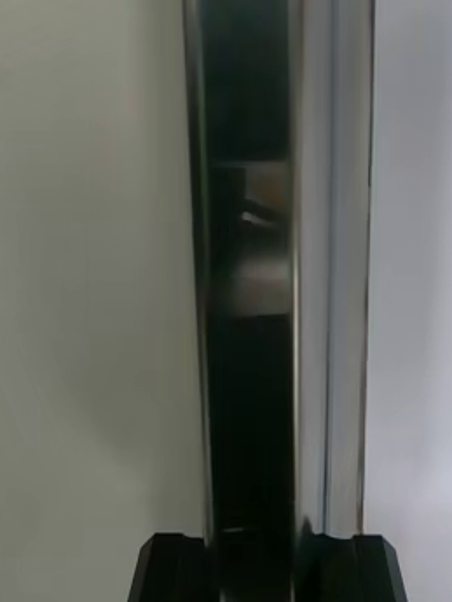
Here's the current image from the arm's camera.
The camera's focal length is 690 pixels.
Which has the larger depth value, the spot at pixel [381, 205] or the spot at pixel [103, 478]? -> the spot at pixel [103, 478]
